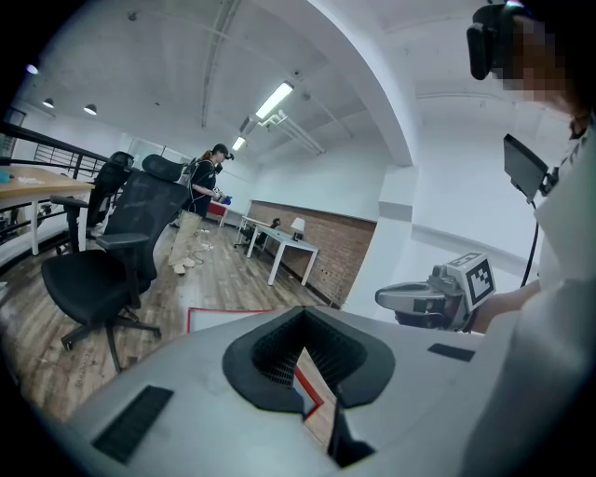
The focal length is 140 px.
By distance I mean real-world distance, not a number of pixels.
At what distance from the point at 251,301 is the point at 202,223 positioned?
4089mm

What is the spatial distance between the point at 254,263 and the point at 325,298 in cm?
152.9

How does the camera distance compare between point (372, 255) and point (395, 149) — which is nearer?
point (395, 149)

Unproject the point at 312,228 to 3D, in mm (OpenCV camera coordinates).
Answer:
(215, -193, 2807)

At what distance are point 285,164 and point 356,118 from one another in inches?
101.67

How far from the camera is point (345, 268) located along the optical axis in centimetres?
209.0

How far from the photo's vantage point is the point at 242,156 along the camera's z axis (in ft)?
16.648

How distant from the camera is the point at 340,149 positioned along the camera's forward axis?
257.2 centimetres

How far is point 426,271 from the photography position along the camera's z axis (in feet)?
4.139

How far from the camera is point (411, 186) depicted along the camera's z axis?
1.302 m

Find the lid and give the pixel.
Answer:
(233, 318)

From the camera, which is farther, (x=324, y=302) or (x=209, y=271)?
(x=324, y=302)

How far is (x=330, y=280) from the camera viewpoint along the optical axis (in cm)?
222.2

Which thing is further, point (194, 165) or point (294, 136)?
point (294, 136)

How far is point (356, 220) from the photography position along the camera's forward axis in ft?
6.973

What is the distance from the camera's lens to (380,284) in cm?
148.4

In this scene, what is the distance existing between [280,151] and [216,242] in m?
3.393

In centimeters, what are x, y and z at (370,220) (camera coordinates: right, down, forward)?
(95.8, -25.3, 185.6)
